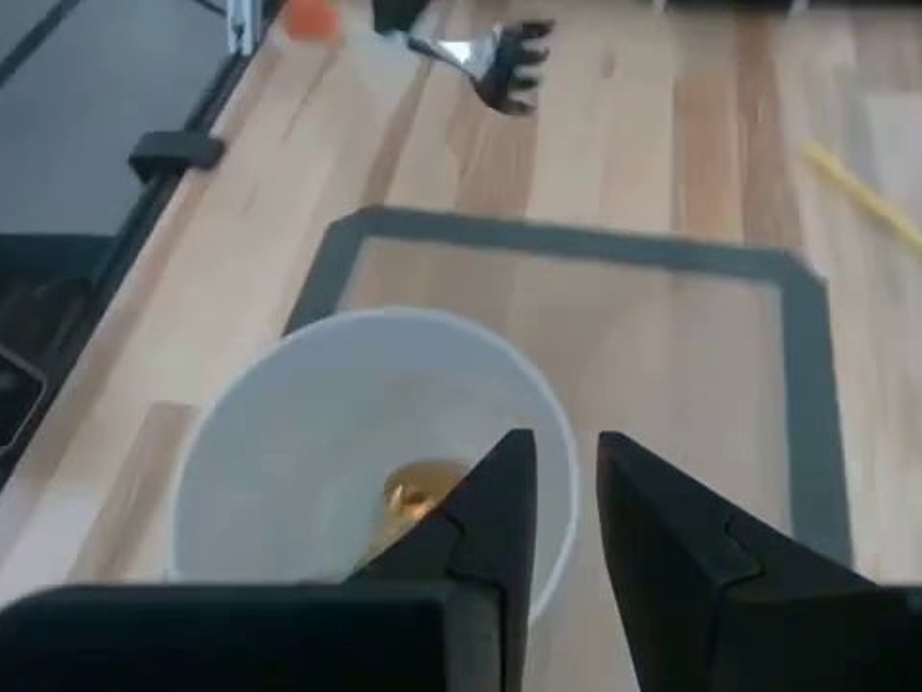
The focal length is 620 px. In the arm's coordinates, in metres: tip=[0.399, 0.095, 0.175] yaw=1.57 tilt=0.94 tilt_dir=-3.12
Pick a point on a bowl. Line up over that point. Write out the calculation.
Bowl: pixel (363, 471)
Spot straight below the gripper: (545, 630)
Gap right in the picture ≈ -0.086 m
Gap up in the picture ≈ 0.071 m
Picture right, in the arm's axes = (cos(yaw), sin(yaw)) = (cos(1.57), sin(1.57)) = (0.001, 1.000)
Picture up, in the arm's axes = (-sin(yaw), cos(yaw)) = (-1.000, 0.001)
Move = gap right × picture right + gap up × picture up = -0.086 × (0.001, 1.000) + 0.071 × (-1.000, 0.001) = (-0.071, -0.086) m
Target = tip + move = (0.399, 0.095) + (-0.071, -0.086) = (0.328, 0.009) m
Distance to move = √((-0.071)² + (-0.086)²) = 0.112 m
Lined up before the move (within 0.02 m)? 0.112 ≥ 0.02, so no
